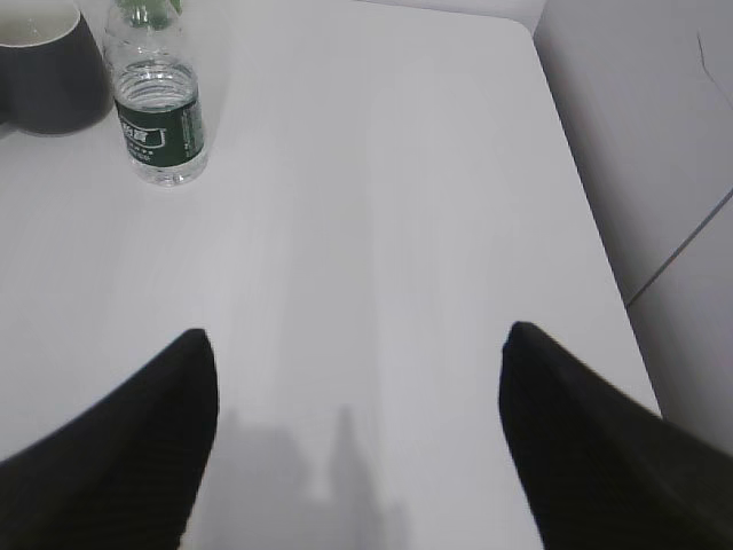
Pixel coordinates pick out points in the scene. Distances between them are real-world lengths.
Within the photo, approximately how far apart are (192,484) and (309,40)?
532 millimetres

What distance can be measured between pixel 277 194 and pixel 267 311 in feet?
0.350

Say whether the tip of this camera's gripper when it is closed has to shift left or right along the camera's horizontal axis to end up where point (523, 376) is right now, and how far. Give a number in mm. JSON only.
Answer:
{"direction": "right", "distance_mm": 30}

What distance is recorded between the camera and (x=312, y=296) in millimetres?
387

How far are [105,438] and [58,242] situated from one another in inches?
14.31

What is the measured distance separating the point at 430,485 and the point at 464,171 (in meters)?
0.260

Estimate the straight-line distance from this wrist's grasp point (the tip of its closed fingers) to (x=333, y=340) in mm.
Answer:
250

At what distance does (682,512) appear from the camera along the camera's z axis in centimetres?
6.0

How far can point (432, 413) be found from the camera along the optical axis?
34.5cm

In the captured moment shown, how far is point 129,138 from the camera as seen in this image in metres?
0.399

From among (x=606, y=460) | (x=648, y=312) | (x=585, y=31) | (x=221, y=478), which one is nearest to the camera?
(x=606, y=460)

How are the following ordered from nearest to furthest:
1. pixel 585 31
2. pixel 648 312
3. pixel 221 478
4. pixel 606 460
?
pixel 606 460 → pixel 221 478 → pixel 648 312 → pixel 585 31

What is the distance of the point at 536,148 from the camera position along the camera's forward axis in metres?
0.504

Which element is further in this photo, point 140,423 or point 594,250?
point 594,250

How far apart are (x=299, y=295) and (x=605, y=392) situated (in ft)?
1.013

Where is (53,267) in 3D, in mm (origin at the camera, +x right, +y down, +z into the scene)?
(-212, 9, 380)

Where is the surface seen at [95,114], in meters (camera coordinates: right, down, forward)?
(-0.218, -0.112, 0.452)

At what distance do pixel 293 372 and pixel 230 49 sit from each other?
34.7 cm

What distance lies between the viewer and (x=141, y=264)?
15.31 inches

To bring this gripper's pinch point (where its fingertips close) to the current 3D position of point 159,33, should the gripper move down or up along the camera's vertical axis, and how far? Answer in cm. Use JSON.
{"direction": "up", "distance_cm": 16.2}

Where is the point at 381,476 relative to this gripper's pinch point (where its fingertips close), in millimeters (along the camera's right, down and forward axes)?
(8, 100, 198)

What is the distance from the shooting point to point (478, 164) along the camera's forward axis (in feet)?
1.589

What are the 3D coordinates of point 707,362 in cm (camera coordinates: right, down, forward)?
(22.3, 7.1, 37.3)

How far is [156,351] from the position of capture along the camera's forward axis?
0.351m

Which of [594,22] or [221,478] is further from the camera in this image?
[594,22]

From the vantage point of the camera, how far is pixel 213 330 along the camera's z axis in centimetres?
36.3
